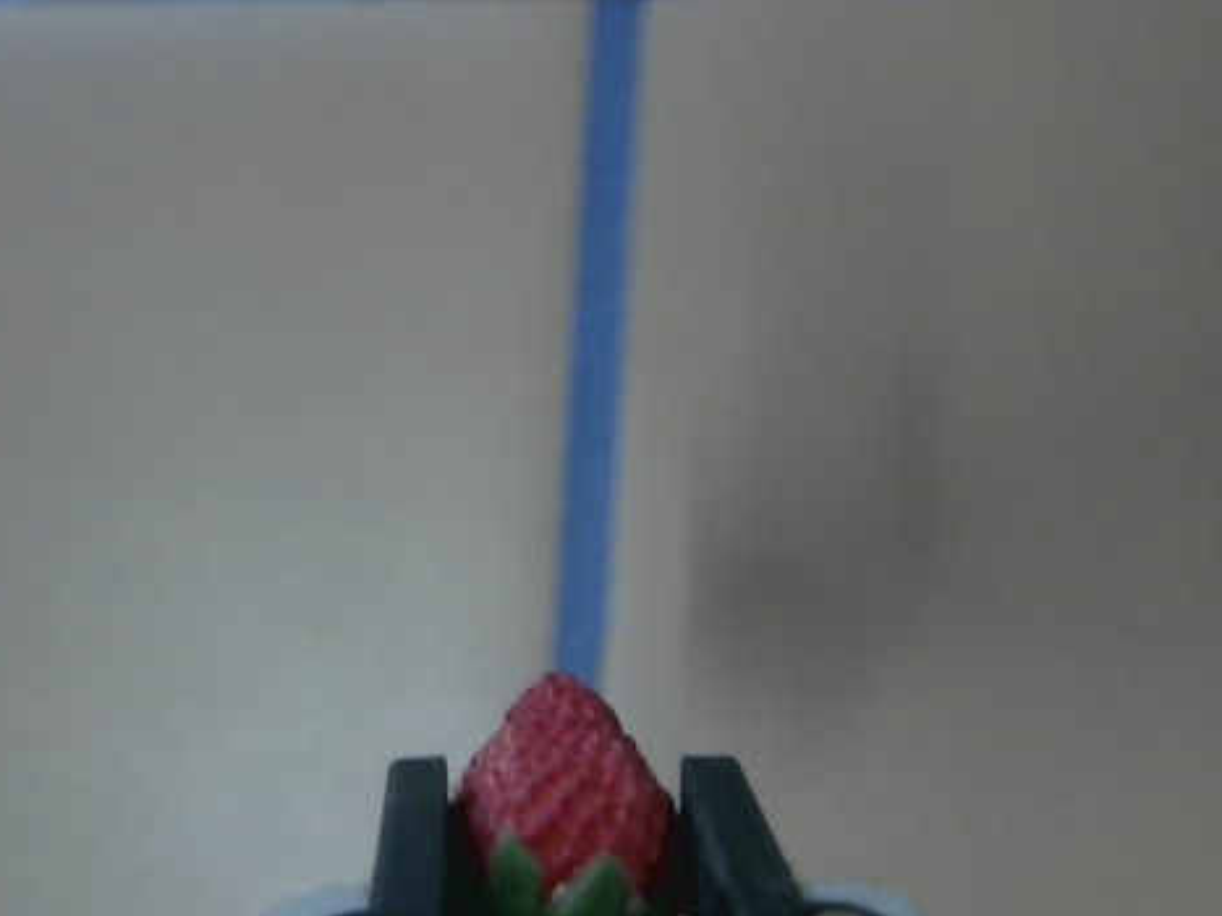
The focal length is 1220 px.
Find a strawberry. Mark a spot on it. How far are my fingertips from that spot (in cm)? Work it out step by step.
Where the fingertips would meet: pixel (564, 836), depth ~ 16.0 cm
Strawberry: pixel (563, 812), depth ~ 13.9 cm
Forward = object depth - fingertip depth = 13.9 - 16.0 = -2.1 cm
Right of the fingertips ~ -0.2 cm
Down from the fingertips ~ -1.0 cm
Total distance = sqrt(forward**2 + right**2 + down**2) = sqrt((-2.1)**2 + (-0.2)**2 + (-1.0)**2) = 2.3 cm
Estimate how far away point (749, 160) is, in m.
0.210
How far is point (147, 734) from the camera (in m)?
0.234
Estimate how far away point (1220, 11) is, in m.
0.193
